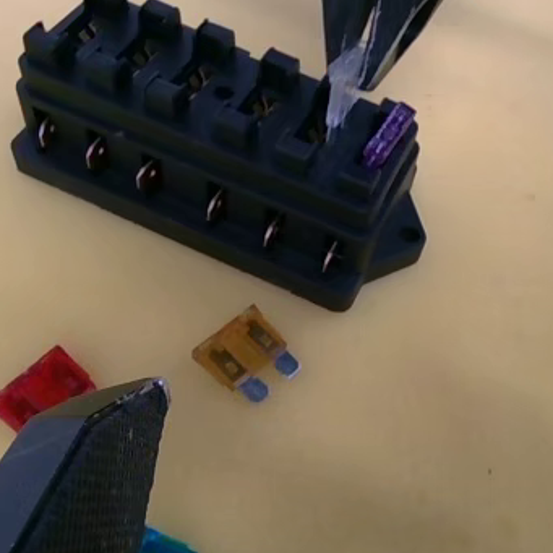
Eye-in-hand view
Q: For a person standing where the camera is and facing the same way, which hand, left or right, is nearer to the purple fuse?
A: right
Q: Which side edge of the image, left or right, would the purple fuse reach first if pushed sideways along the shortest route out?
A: right
